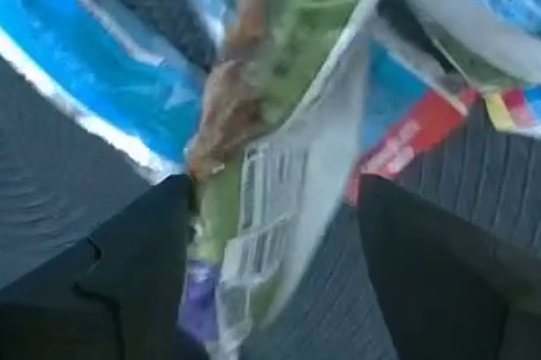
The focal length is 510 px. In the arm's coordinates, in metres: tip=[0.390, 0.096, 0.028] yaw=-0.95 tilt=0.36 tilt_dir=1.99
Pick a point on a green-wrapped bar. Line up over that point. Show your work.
Green-wrapped bar: at (287, 89)
Spot straight below the gripper: (276, 193)
Offset right in the image: about 0.003 m
Offset up in the image: about 0.025 m
Image right, in the arm's axes = (cos(yaw), sin(yaw)) = (cos(-0.95), sin(-0.95)) = (0.582, -0.813)
Image up, in the arm's axes = (-sin(yaw), cos(yaw)) = (0.813, 0.582)
Move = offset right * image right + offset up * image up = 0.003 * (0.582, -0.813) + 0.025 * (0.813, 0.582) = (0.022, 0.012) m
Target = tip + move = (0.390, 0.096) + (0.022, 0.012) = (0.412, 0.108) m
Length of the move = sqrt(0.022^2 + 0.012^2) = 0.025 m
Already lined up (within 0.02 m)? 0.025 >= 0.02, so no
